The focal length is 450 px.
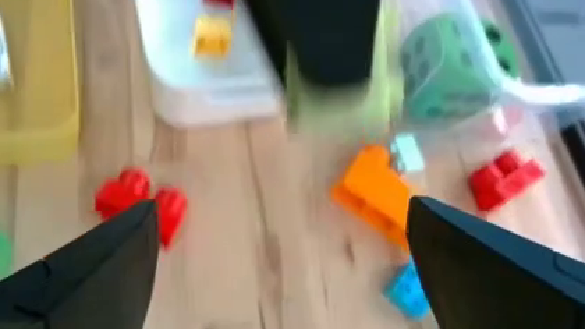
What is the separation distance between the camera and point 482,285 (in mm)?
83

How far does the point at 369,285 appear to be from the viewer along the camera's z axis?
1.258ft

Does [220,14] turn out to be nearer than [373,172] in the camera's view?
No

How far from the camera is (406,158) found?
40.3 cm

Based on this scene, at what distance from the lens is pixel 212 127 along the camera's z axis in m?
0.39

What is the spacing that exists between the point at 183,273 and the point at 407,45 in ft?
0.92

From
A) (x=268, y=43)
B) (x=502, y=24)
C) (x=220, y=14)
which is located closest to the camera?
(x=268, y=43)

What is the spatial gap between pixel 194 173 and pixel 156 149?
1.46 inches

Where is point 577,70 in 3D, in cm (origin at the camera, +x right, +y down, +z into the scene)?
(28.0, -9.3, 46.9)

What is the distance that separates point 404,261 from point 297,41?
0.34 metres

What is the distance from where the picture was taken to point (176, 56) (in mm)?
407

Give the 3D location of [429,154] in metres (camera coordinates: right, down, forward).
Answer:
(0.132, -0.011, 0.454)

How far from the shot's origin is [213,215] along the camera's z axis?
365 millimetres

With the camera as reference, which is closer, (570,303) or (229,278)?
(570,303)

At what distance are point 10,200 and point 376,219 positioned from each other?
293mm

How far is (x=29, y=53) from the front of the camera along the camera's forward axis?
366 millimetres

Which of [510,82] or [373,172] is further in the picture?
[373,172]

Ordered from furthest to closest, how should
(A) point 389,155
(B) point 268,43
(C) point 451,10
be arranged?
(A) point 389,155 > (C) point 451,10 > (B) point 268,43

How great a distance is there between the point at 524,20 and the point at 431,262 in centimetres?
53.7

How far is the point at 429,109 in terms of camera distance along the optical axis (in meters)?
0.42

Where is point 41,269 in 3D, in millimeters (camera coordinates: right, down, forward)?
(-39, 16, 68)

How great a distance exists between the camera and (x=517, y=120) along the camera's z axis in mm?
425

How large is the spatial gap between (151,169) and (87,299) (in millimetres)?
309
